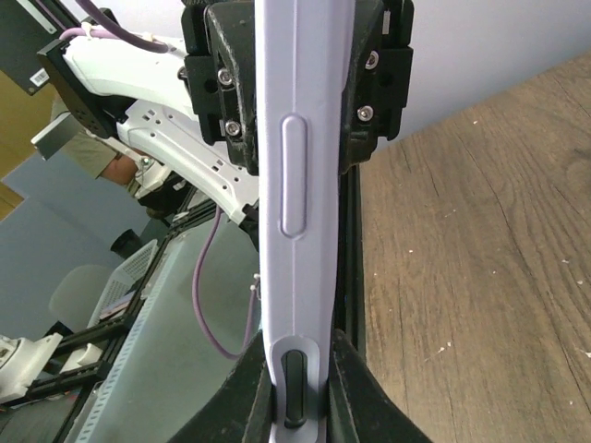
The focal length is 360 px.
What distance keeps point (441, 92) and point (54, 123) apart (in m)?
0.858

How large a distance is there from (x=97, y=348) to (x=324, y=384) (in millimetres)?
885

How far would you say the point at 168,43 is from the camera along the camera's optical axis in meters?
0.325

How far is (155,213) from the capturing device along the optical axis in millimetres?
1658

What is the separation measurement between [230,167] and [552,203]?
1.223 feet

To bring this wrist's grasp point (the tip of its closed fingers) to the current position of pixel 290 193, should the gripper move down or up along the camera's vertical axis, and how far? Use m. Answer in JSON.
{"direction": "up", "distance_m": 0.039}

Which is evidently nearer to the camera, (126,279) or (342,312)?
(342,312)

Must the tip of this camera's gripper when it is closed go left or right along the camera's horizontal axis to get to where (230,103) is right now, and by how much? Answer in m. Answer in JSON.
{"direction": "left", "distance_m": 0.029}

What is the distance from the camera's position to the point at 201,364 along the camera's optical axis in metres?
0.558

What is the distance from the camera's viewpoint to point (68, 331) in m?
1.281

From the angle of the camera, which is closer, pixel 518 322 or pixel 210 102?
pixel 210 102

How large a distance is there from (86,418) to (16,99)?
10.890ft

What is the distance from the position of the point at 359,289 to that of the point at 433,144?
288 mm

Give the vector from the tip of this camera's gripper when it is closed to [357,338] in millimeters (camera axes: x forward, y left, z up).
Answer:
(330, -74, -104)

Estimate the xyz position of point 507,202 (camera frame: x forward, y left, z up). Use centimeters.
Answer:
(43.0, -25.7, 2.3)

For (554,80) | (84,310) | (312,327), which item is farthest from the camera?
(84,310)

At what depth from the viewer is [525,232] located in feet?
1.278

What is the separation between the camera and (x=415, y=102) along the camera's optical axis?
678mm

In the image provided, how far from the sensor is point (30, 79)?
2.373ft

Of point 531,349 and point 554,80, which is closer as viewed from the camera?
point 531,349

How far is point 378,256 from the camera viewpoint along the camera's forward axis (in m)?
0.496

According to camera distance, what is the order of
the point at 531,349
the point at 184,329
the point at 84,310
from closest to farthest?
1. the point at 531,349
2. the point at 184,329
3. the point at 84,310

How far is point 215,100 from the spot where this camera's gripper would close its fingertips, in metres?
0.129

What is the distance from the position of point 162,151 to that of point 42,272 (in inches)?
125.65

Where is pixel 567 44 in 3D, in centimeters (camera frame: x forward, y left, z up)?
(58.4, -44.8, 28.9)

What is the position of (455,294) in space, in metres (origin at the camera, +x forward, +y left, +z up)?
(0.389, -0.176, -0.080)

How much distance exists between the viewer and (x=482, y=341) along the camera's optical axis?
339mm
